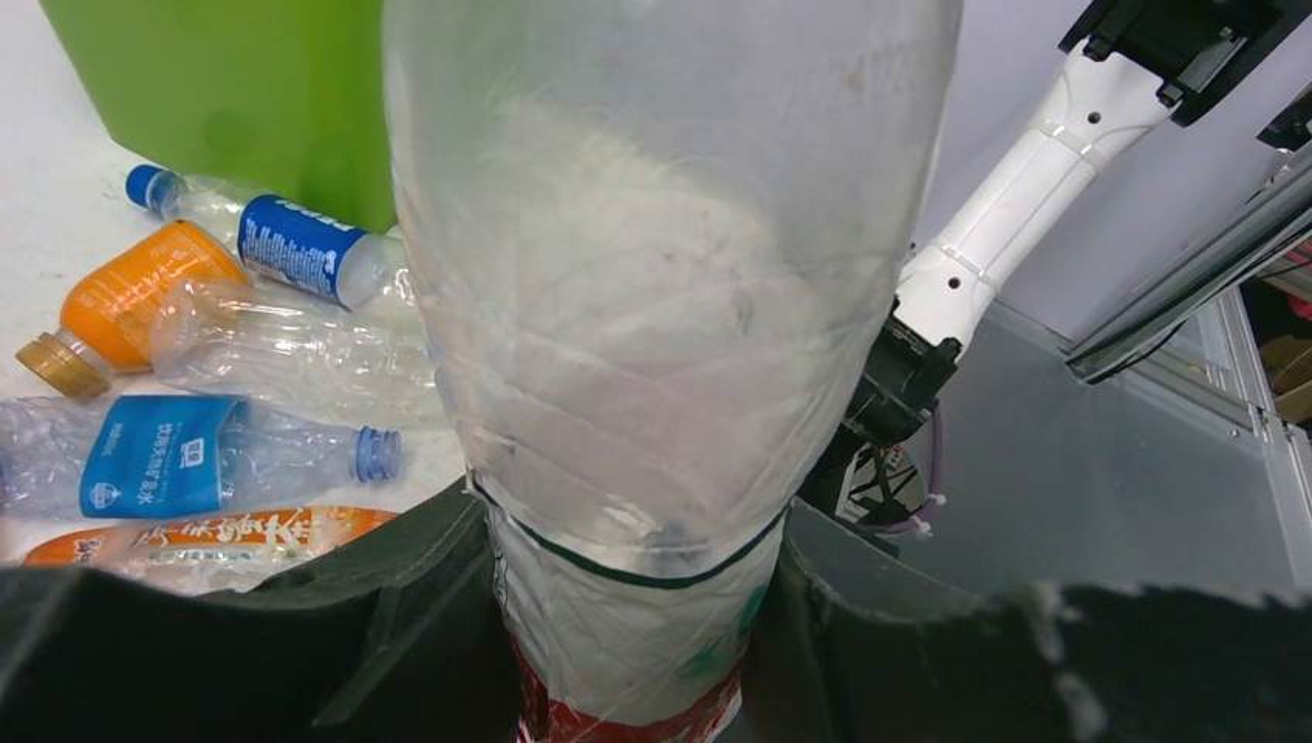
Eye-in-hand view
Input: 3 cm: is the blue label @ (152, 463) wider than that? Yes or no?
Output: yes
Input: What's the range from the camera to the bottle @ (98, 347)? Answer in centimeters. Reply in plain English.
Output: The z-distance from the camera to the bottle @ (98, 347) is 37.8 cm.
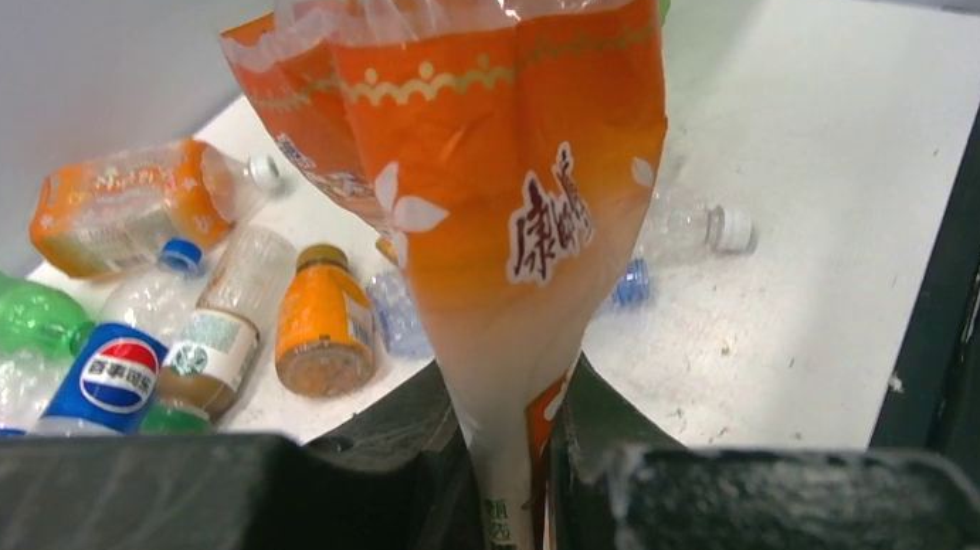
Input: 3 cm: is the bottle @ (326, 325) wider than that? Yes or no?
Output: yes
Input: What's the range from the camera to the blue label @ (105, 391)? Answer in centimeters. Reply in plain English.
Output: The z-distance from the camera to the blue label @ (105, 391) is 41.9 cm.
